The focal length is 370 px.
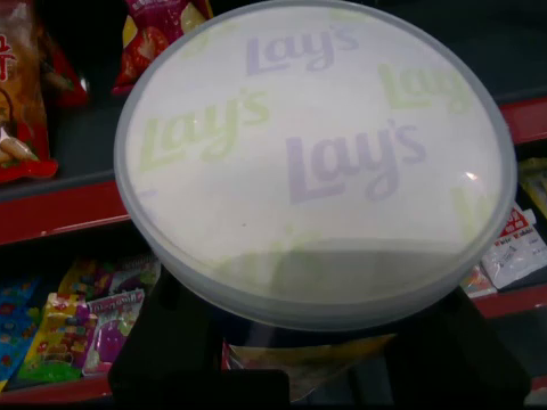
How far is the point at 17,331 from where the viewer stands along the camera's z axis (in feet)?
2.329

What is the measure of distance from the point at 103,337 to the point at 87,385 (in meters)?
0.083

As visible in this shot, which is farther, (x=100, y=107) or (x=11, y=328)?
(x=11, y=328)

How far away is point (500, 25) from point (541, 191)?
0.463m

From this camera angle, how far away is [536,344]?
3.234ft

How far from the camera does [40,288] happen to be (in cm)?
77.1

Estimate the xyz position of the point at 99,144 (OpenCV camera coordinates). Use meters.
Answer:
(-0.183, -0.064, 0.389)

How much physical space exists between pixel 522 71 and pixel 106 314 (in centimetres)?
72.6

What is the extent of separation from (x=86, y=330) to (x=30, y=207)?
0.426 metres

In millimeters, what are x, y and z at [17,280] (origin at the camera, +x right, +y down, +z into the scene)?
(-553, 164, 787)

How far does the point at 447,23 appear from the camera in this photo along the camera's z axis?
49.9cm

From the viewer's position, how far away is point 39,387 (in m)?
0.653

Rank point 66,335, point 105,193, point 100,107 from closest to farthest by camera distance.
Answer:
1. point 105,193
2. point 100,107
3. point 66,335

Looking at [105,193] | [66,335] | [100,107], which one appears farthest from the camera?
[66,335]

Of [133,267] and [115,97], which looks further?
[133,267]

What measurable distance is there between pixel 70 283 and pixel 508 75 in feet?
2.685

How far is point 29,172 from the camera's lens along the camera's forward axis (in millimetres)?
353

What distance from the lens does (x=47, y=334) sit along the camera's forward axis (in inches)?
26.95

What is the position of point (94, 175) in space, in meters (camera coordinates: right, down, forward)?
(-0.168, -0.027, 0.345)

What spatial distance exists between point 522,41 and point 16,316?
0.954 meters

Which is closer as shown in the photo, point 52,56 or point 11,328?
point 52,56

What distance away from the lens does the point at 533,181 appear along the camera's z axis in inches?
32.00

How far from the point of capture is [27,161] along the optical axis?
353 millimetres
